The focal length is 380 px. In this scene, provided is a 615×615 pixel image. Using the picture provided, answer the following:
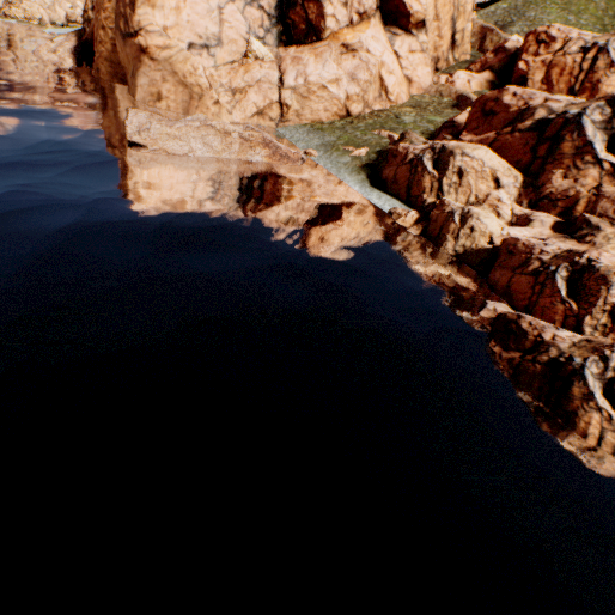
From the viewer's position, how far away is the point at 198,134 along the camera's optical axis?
83.3ft

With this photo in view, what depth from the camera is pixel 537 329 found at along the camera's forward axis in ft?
46.1

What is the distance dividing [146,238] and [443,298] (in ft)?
42.1

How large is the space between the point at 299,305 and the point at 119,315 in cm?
603

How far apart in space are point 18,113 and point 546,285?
3332 cm

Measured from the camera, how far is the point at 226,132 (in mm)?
26281

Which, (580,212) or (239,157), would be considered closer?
(580,212)

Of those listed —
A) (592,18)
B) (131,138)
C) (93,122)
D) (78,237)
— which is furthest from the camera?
(592,18)

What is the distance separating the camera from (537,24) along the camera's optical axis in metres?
56.7

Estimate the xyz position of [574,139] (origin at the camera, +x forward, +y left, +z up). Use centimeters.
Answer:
(2134, -1463, 931)

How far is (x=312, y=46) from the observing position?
42.0 m

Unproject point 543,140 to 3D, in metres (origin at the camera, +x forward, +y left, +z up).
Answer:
(22.79, -13.85, 9.91)

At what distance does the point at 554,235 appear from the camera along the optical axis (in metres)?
20.0

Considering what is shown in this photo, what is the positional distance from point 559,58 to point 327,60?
983 inches

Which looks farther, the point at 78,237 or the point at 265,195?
the point at 265,195

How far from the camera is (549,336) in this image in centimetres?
1379

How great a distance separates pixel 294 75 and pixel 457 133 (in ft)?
59.0

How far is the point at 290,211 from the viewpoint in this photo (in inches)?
833

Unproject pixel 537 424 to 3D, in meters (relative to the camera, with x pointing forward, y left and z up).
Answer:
(11.93, -6.82, -3.42)

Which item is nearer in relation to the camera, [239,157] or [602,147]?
[602,147]

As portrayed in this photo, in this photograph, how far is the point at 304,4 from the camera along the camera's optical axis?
41.4 meters

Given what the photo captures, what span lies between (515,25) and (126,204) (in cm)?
6802

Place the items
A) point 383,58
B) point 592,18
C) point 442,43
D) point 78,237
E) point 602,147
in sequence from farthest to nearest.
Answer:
point 592,18 → point 442,43 → point 383,58 → point 602,147 → point 78,237
